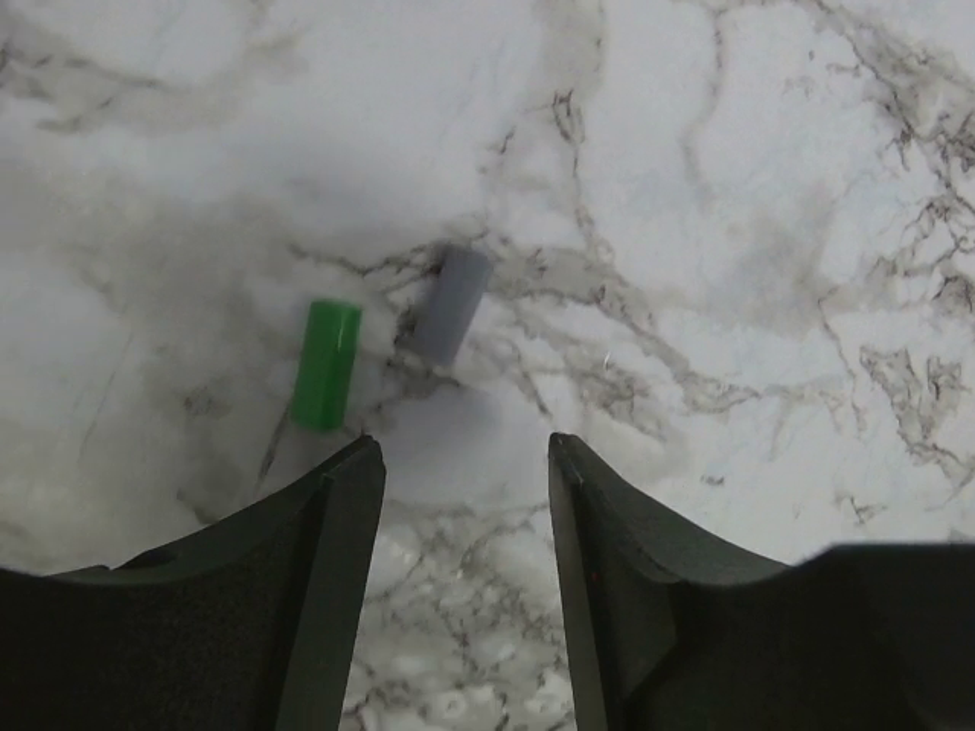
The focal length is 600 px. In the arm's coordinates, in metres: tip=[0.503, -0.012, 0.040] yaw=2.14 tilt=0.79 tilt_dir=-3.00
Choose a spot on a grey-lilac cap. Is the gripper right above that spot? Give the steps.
Grey-lilac cap: pixel (447, 305)
Going straight down, the gripper lands at: (444, 432)
Gap right in the image ≈ 0.000 m
Gap up in the image ≈ 0.034 m
Image right, in the arm's axes = (cos(yaw), sin(yaw)) = (cos(2.14), sin(2.14)) = (-0.539, 0.842)
Image up, in the arm's axes = (-sin(yaw), cos(yaw)) = (-0.842, -0.539)
Move = gap right × image right + gap up × image up = 0.000 × (-0.539, 0.842) + 0.034 × (-0.842, -0.539) = (-0.029, -0.018) m
Goal = tip + move = (0.503, -0.012) + (-0.029, -0.018) = (0.474, -0.030) m
Length of the move = √((-0.029)² + (-0.018)²) = 0.034 m
Lined up (within 0.02 m)? 0.034 ≥ 0.02, so no
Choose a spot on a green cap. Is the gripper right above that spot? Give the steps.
Green cap: pixel (326, 363)
Going straight down, the gripper lands at: (444, 432)
Gap right in the image ≈ -0.032 m
Gap up in the image ≈ 0.023 m
Image right, in the arm's axes = (cos(yaw), sin(yaw)) = (cos(2.14), sin(2.14)) = (-0.539, 0.842)
Image up, in the arm's axes = (-sin(yaw), cos(yaw)) = (-0.842, -0.539)
Move = gap right × image right + gap up × image up = -0.032 × (-0.539, 0.842) + 0.023 × (-0.842, -0.539) = (-0.002, -0.039) m
Goal = tip + move = (0.503, -0.012) + (-0.002, -0.039) = (0.501, -0.051) m
Length of the move = √((-0.002)² + (-0.039)²) = 0.039 m
Lined up (within 0.02 m)? 0.039 ≥ 0.02, so no
